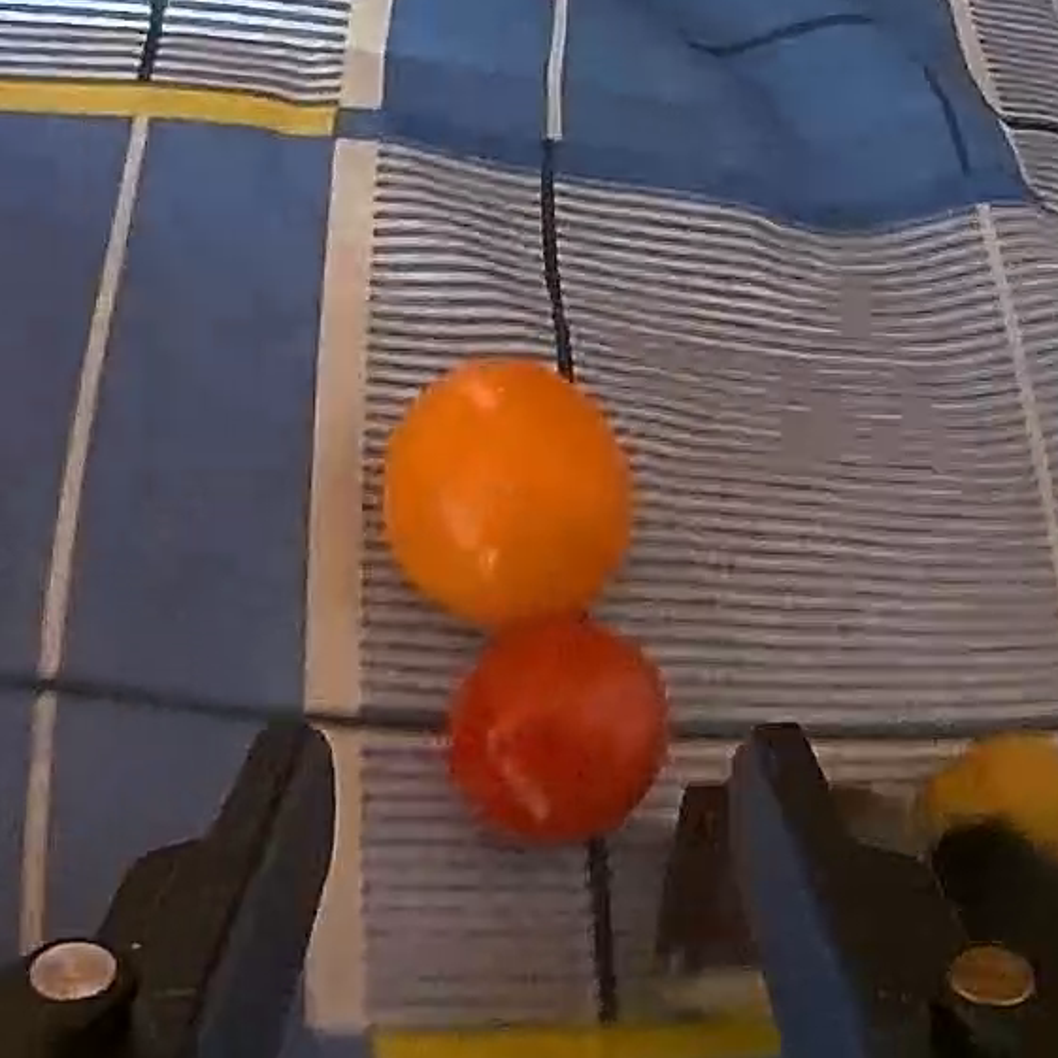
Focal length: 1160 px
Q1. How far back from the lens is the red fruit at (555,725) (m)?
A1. It's 0.145 m away.

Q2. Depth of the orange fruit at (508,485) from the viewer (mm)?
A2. Estimated at 154 mm.

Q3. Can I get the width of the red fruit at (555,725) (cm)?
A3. 2.8 cm

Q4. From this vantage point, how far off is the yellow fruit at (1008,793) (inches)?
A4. The camera is 6.2 in from the yellow fruit at (1008,793).

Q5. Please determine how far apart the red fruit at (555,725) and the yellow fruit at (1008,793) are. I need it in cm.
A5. The distance is about 7.1 cm.

